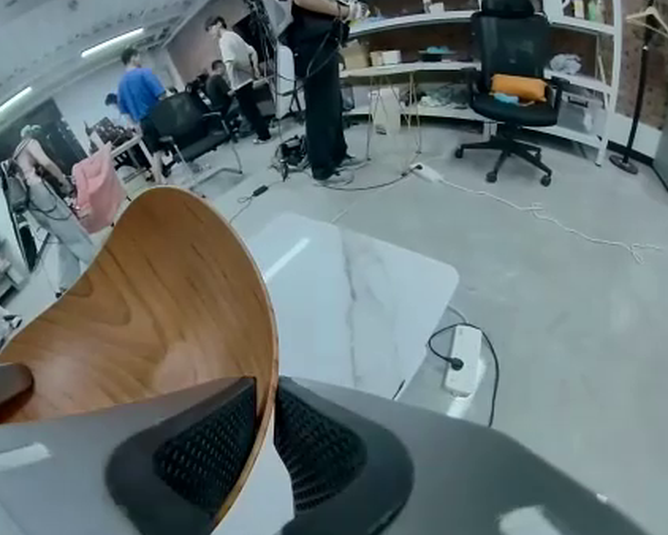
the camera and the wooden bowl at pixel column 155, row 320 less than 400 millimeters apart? yes
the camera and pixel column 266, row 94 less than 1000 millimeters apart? no
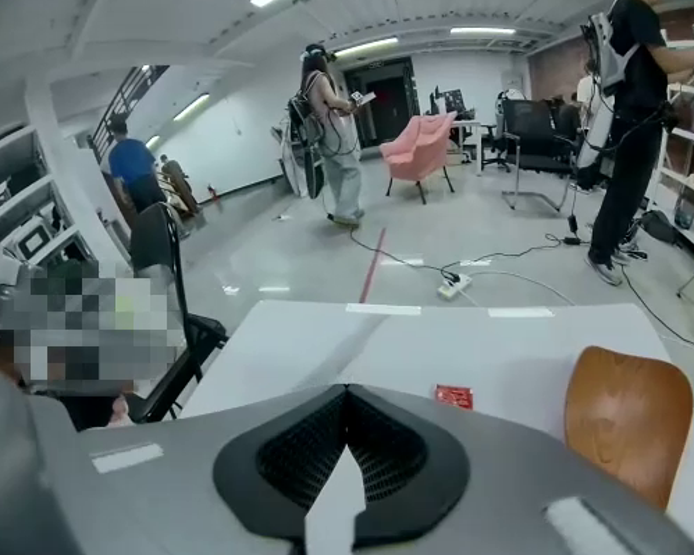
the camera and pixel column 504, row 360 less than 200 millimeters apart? no
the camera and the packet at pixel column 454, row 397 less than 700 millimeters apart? yes
